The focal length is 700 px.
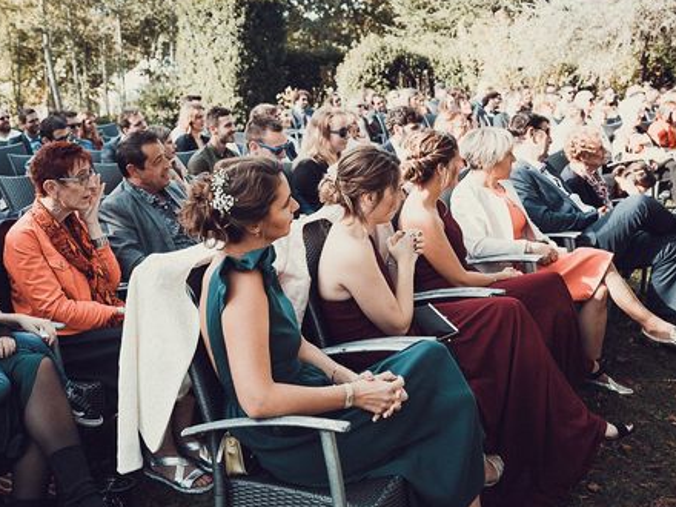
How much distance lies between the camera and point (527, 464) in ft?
9.30

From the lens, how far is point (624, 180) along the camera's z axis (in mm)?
5088

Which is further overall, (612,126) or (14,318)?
(612,126)

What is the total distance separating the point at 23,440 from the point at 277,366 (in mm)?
985

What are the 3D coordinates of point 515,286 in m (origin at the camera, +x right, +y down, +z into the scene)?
(0.86, 0.16, 3.49)

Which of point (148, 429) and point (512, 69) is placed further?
point (512, 69)

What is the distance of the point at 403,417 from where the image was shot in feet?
7.08

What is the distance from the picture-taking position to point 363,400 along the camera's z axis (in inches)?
82.6

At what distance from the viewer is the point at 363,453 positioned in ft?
6.97

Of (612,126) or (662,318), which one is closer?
(662,318)

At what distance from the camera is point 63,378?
2.74 m

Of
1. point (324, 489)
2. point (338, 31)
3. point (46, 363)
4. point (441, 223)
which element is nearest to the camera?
point (324, 489)

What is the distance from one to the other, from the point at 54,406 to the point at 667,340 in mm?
3437

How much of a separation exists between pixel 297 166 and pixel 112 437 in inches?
103

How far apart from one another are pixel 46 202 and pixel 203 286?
1.35m

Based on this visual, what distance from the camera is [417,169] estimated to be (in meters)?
3.44

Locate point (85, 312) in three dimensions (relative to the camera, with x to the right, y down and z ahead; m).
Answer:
(-1.11, 0.26, 3.00)

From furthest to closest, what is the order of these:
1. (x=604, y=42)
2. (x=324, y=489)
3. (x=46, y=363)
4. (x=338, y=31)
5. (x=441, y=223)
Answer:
(x=338, y=31), (x=604, y=42), (x=441, y=223), (x=46, y=363), (x=324, y=489)

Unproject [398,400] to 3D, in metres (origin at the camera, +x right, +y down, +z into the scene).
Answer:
(0.18, 0.44, 2.11)

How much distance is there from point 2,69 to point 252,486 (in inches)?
887

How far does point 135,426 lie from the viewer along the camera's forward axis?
7.12ft

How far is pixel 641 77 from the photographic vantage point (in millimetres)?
19398

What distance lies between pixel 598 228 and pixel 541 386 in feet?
7.22
